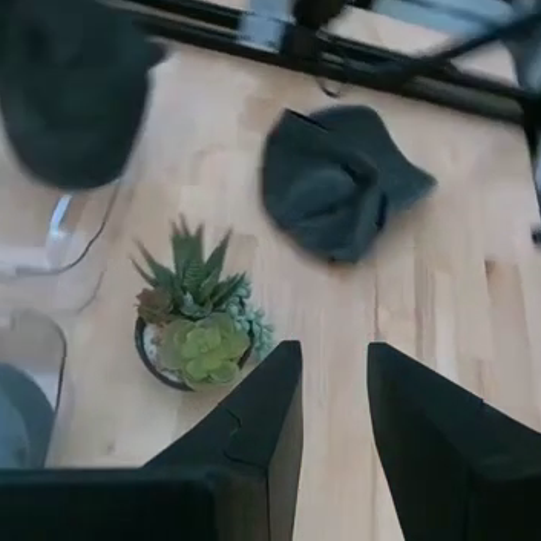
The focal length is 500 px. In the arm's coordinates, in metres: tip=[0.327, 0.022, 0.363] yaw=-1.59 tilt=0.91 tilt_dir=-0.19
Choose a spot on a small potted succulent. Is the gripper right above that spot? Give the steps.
Small potted succulent: pixel (203, 327)
Going straight down, the gripper lands at: (205, 515)
Offset right in the image ≈ -0.019 m
Offset up in the image ≈ 0.133 m
Image right, in the arm's axes = (cos(yaw), sin(yaw)) = (cos(-1.59), sin(-1.59)) = (-0.019, -1.000)
Image up, in the arm's axes = (-sin(yaw), cos(yaw)) = (1.000, -0.019)
Move = offset right · image right + offset up · image up = -0.019 · (-0.019, -1.000) + 0.133 · (1.000, -0.019) = (0.133, 0.016) m
Goal = tip + move = (0.327, 0.022) + (0.133, 0.016) = (0.460, 0.038) m
Length of the move = √(0.133² + 0.016²) = 0.134 m
Lined up (within 0.02 m)? 0.134 ≥ 0.02, so no
